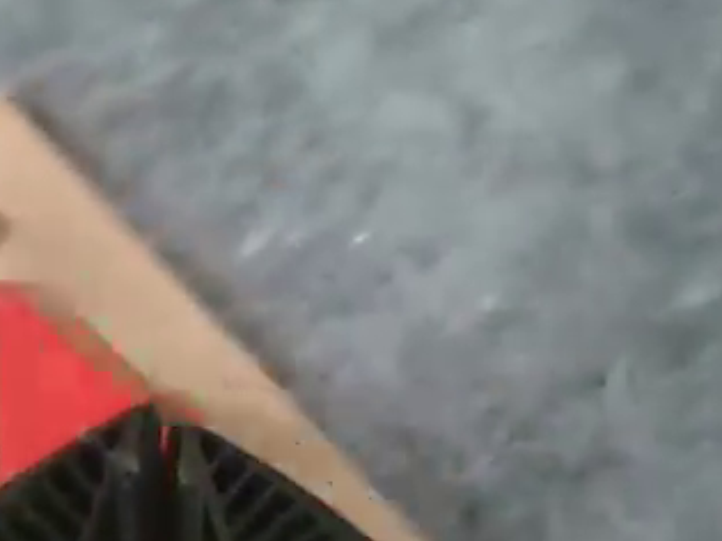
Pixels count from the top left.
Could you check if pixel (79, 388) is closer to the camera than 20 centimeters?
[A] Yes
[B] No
[A] Yes
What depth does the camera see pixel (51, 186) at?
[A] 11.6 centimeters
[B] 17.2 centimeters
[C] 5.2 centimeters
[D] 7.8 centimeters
[A] 11.6 centimeters
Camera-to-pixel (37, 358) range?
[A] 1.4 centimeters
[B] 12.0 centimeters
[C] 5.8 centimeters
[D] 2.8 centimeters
[B] 12.0 centimeters
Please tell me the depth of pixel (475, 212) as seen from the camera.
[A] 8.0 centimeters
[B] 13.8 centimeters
[B] 13.8 centimeters
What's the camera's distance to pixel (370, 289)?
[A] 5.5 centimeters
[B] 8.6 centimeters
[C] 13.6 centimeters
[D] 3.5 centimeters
[C] 13.6 centimeters
